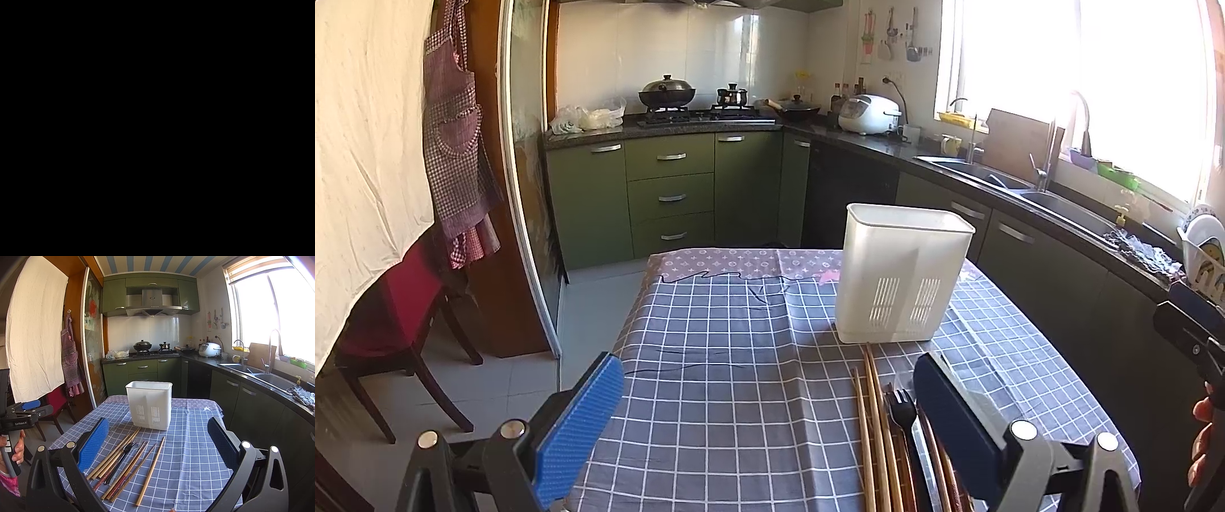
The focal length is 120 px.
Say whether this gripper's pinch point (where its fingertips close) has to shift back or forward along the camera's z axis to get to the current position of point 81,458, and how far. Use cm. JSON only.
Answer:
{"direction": "back", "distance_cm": 7.1}

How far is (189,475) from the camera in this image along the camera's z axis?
0.23 m

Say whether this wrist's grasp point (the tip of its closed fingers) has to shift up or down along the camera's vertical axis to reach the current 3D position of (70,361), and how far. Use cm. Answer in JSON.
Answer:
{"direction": "up", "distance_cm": 30.6}

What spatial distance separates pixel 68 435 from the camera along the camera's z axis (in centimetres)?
35.3

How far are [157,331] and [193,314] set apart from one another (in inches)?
33.85

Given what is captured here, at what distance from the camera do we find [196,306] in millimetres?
1798

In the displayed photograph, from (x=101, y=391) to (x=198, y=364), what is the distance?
1407 mm

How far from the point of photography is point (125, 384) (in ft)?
6.35

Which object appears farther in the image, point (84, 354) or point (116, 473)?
point (84, 354)

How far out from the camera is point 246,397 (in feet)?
2.16

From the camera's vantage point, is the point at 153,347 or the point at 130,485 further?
the point at 153,347

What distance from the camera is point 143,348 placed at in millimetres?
1961

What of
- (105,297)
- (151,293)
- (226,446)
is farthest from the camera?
(151,293)

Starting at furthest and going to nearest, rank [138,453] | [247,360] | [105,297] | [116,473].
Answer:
1. [105,297]
2. [247,360]
3. [138,453]
4. [116,473]

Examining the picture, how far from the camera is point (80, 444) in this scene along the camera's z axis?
67 mm

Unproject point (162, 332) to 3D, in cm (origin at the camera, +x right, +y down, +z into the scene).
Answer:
(11.6, -105.4, 225.2)

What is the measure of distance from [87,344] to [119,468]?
4.787 feet

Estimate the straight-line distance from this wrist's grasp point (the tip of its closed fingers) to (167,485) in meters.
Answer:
0.21

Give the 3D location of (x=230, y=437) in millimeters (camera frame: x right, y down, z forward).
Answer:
(54, 38, 71)

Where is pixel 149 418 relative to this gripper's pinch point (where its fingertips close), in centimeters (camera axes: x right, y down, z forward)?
(-2.6, 7.3, 26.9)

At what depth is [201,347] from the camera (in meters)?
1.64

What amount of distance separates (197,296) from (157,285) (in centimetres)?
76.7

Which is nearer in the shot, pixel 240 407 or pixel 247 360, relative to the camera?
pixel 240 407

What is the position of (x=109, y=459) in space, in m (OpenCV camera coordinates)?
(-0.131, 0.207, 0.274)

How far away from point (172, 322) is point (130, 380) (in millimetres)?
1448

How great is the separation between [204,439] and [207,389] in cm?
98.7

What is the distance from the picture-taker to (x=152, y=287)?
1.63m
